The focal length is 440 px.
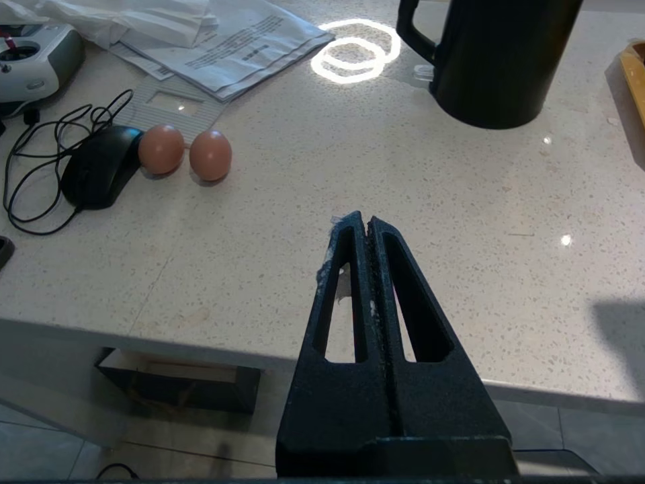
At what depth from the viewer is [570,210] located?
0.442 metres

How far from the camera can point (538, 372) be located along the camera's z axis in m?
0.345

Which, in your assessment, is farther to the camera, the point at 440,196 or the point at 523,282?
the point at 440,196

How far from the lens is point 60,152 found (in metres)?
0.478

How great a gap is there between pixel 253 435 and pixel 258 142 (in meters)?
0.953

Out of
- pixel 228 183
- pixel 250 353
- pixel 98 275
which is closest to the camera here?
pixel 250 353

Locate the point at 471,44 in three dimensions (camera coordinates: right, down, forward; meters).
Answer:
(0.159, -0.209, 0.462)

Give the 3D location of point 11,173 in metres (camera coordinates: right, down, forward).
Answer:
(-0.354, -0.078, 0.494)

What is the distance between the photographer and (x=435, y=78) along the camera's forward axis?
0.537 metres

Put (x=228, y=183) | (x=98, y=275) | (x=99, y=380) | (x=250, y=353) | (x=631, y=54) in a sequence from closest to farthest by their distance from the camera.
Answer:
(x=250, y=353)
(x=98, y=275)
(x=228, y=183)
(x=631, y=54)
(x=99, y=380)

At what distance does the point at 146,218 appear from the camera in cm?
44.9

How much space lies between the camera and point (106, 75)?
590 millimetres

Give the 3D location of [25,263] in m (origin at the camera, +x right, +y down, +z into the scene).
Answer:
(-0.292, 0.021, 0.425)

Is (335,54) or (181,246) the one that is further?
(335,54)

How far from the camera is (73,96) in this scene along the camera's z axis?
0.564 meters

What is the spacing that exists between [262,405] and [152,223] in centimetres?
91.3

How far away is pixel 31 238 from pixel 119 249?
3.84 inches

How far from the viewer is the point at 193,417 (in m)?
1.232

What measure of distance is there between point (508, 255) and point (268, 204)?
243 millimetres

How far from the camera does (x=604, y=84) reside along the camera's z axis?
0.562 meters

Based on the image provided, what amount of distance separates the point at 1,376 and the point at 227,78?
70.1 centimetres

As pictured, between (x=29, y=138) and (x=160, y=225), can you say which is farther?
(x=29, y=138)

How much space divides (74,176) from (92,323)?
0.165 m
